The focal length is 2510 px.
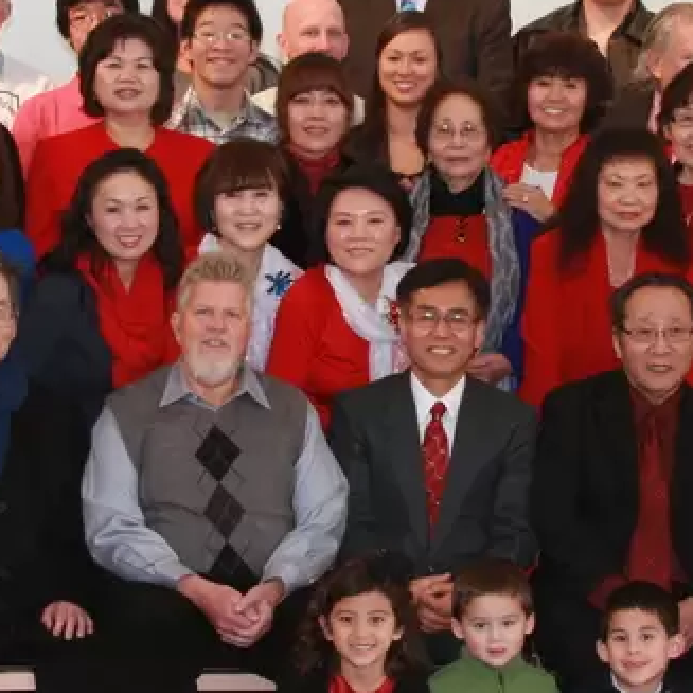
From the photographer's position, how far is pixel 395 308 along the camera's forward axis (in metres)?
5.06

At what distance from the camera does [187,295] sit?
188 inches

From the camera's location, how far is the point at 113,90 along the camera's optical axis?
5.26 m

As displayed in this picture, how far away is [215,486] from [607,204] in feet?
3.34

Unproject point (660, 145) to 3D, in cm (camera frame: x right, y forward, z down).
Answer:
(65, 514, -41)

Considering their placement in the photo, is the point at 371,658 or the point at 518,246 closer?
the point at 371,658

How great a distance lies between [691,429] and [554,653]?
0.51 meters

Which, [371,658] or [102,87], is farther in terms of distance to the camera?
[102,87]

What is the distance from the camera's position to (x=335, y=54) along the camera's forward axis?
584 cm

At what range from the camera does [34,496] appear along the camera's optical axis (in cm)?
478

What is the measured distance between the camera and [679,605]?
477cm

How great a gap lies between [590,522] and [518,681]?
0.42m

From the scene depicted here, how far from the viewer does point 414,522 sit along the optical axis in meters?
4.87

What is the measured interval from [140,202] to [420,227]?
0.63 m

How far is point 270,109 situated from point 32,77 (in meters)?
0.73

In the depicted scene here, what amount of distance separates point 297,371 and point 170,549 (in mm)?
554

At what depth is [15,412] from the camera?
189 inches

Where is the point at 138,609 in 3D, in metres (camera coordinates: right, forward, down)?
(-0.38, 4.67, 0.48)

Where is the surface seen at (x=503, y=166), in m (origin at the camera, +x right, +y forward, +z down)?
(0.35, 5.56, -0.40)

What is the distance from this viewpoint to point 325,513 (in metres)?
4.80
